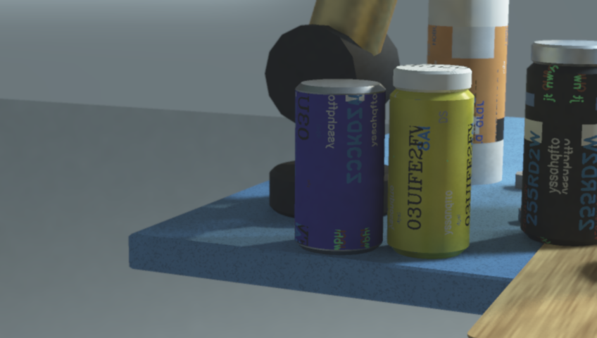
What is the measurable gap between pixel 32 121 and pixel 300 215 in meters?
5.183

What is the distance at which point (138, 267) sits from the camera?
0.899 metres

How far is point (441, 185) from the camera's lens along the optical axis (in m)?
0.811

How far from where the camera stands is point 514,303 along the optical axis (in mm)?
716

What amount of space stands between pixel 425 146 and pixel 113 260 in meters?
2.438

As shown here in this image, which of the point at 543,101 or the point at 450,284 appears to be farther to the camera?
the point at 543,101

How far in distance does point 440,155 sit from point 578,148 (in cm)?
11.0

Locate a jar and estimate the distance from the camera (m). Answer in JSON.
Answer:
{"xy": [560, 144], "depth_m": 0.843}

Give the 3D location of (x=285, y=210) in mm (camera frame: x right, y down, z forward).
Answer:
(-11, 34, 956)

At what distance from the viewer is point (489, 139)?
3.601 ft

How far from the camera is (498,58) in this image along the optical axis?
1.088 meters

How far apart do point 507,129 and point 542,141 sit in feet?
2.047

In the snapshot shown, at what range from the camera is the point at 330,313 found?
2.693 m

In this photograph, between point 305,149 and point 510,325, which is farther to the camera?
point 305,149

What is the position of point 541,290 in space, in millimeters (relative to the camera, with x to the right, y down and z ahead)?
(157, 78, 744)

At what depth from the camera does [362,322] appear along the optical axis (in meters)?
2.621

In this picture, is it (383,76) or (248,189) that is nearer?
(383,76)

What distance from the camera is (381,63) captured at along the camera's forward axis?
0.960m
